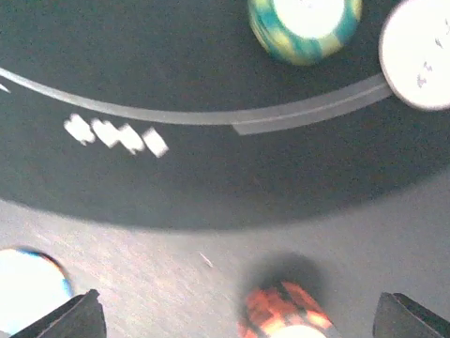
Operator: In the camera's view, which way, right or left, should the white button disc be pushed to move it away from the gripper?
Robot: right
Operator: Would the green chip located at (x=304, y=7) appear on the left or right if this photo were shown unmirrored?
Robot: right
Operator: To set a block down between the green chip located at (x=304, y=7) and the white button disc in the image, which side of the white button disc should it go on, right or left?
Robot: left
